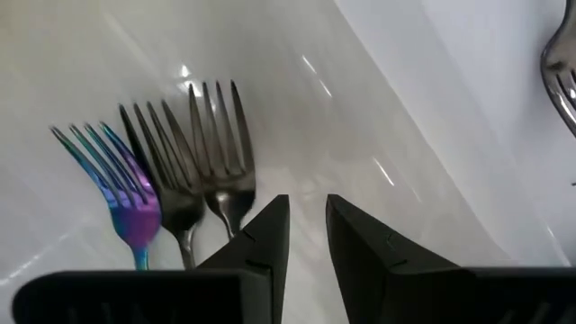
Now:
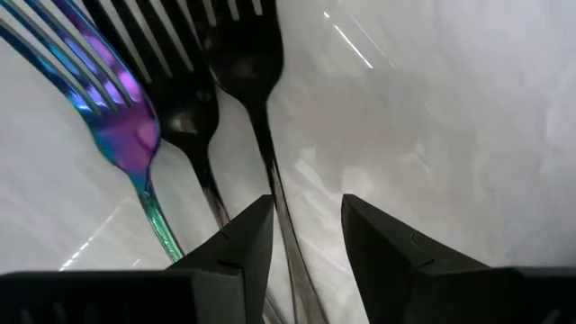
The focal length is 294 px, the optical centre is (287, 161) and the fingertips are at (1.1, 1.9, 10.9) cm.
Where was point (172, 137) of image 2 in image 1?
[167, 224]
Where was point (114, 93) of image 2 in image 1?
[136, 194]
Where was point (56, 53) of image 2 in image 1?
[105, 169]
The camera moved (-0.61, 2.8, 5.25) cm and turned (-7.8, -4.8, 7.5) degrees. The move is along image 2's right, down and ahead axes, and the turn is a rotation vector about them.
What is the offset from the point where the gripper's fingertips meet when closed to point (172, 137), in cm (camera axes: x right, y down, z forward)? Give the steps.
Match in image 1: (167, 224)
Lens distortion: small
Without the rotation = (167, 224) rotated by (7.8, 4.8, -7.5) degrees = (203, 195)
Shift in y = 195 - 137 = 58 px
Pixels from centre = 195 - 161 = 34 px
Depth = (focal length * move down - pixels from centre * move ahead) / shift = (294 * 2.8 - 34 * 5.25) / 58 = (823.2 - 178.5) / 58 = 644.7 / 58 = 11.1 cm
Right of the camera = (x - centre x) * depth / focal length = (172 - 287) * 11.1 / 294 = -4.3 cm
Down from the camera = (y - centre y) * depth / focal length = (137 - 161) * 11.1 / 294 = -0.9 cm
Offset = (right, down, depth) - fingertips = (-4.3, -0.9, 11.1) - (1.1, 1.9, 10.9) = (-5.4, -2.8, 0.2) cm
Between the fingers? no
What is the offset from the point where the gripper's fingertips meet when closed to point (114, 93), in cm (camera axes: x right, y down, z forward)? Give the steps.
Match in image 1: (136, 194)
Lens distortion: small
Without the rotation = (136, 194) rotated by (7.8, 4.8, -7.5) degrees = (170, 170)
Shift in y = 170 - 93 = 77 px
Pixels from centre = 170 - 161 = 9 px
Depth = (focal length * move down - pixels from centre * move ahead) / shift = (294 * 2.8 - 9 * 5.25) / 77 = (823.2 - 47.25) / 77 = 775.95 / 77 = 10.1 cm
Right of the camera = (x - centre x) * depth / focal length = (114 - 287) * 10.1 / 294 = -5.9 cm
Down from the camera = (y - centre y) * depth / focal length = (93 - 161) * 10.1 / 294 = -2.3 cm
Offset = (right, down, depth) - fingertips = (-5.9, -2.3, 10.1) - (1.1, 1.9, 10.9) = (-7.0, -4.2, -0.8) cm
Between the fingers? no
